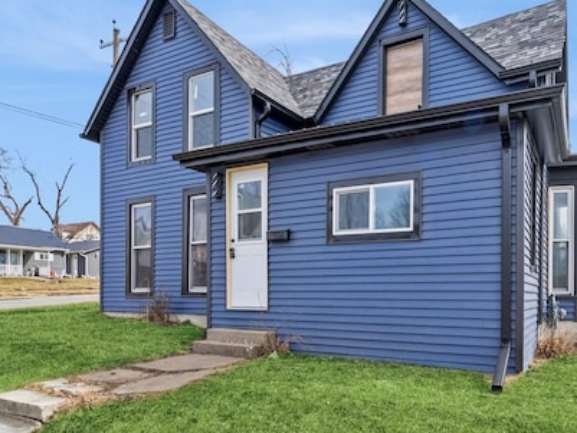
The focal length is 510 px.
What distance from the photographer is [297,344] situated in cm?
732

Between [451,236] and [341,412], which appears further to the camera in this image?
[451,236]

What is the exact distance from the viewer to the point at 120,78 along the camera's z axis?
1243 cm

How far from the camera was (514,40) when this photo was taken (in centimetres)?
970

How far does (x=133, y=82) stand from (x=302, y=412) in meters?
10.0

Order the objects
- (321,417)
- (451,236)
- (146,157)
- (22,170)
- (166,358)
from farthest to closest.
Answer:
(22,170) → (146,157) → (166,358) → (451,236) → (321,417)

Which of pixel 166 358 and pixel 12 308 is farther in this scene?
pixel 12 308

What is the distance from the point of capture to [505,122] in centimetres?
550

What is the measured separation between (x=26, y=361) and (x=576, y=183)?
30.7ft

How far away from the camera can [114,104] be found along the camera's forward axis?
12.8 metres

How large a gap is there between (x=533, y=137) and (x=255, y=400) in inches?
193

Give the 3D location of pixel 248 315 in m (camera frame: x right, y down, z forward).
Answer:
(-0.60, 1.51, 7.90)

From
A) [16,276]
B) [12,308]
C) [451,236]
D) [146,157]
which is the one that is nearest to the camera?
[451,236]

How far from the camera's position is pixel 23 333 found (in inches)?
348

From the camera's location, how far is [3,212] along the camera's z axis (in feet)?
155

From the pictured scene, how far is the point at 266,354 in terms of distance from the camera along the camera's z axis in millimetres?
7152

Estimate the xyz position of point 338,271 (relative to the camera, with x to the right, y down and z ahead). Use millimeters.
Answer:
(696, 744, 6987)

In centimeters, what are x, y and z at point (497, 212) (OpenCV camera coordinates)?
(240, -5, 576)

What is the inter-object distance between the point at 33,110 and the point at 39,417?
25.3 meters

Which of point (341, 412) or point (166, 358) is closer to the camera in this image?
point (341, 412)

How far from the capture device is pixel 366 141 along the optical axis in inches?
268

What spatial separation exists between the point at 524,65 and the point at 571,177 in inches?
91.0

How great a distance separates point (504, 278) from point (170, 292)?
7391mm
